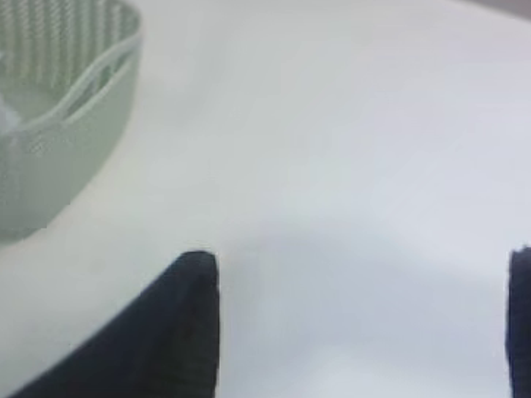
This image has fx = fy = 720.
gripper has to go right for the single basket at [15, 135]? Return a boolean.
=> False
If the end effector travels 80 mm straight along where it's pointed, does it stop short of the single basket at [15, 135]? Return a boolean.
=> True
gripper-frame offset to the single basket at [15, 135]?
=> 157 mm to the left, 57 mm down, 203 mm forward
